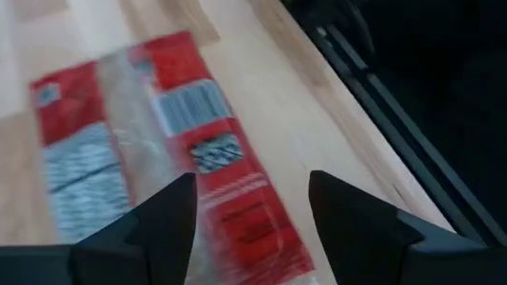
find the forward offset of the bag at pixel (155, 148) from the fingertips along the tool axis 2.3 in.
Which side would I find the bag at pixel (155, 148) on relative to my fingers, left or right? Left.
